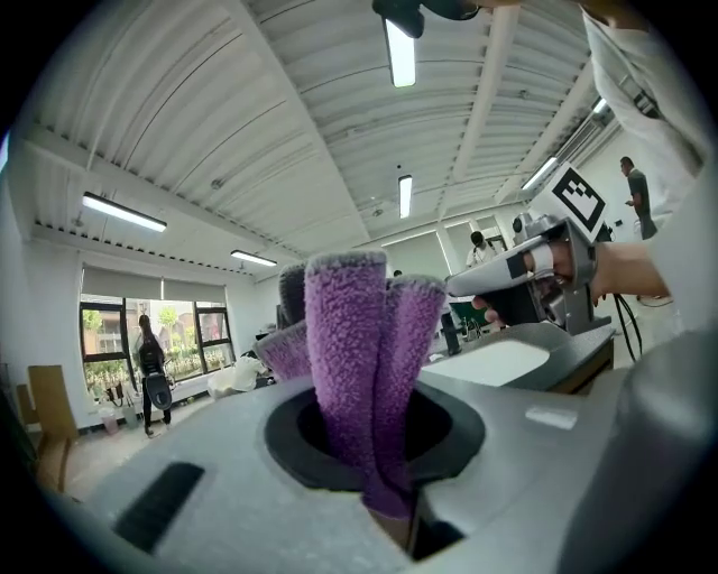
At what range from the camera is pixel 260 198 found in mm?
2109

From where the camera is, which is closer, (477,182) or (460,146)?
(460,146)

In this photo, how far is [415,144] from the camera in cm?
186.9

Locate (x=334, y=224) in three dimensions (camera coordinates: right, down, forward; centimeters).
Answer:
(-63.7, -123.4, 344.5)

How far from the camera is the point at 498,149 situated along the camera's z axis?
200.3 cm

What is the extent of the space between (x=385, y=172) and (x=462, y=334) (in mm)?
3048

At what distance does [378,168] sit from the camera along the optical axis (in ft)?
7.28

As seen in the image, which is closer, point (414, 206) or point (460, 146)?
point (460, 146)

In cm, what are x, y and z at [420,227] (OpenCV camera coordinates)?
(144.8, -148.8, 425.8)

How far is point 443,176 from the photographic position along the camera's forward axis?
2642 millimetres

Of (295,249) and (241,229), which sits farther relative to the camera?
(295,249)

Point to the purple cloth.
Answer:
(360,381)

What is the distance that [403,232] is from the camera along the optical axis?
432.0 centimetres

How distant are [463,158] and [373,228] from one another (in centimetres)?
248.4

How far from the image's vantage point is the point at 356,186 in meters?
2.50

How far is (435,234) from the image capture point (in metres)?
4.23

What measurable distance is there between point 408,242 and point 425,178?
1.84 m

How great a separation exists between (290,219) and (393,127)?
2207 mm
